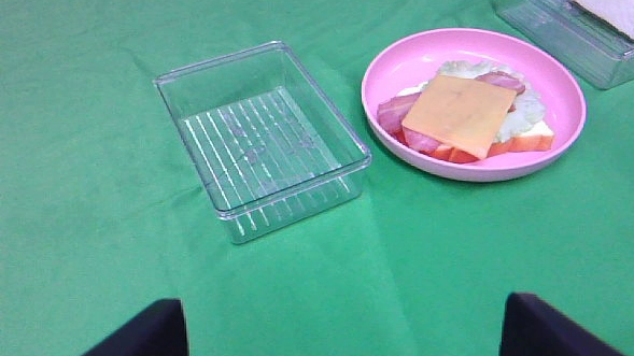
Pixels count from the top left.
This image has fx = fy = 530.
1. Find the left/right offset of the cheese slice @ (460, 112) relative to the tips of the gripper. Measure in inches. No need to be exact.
It comes to 5 inches right.
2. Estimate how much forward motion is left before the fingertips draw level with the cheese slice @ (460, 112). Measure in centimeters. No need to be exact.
38 centimeters from the fingertips.
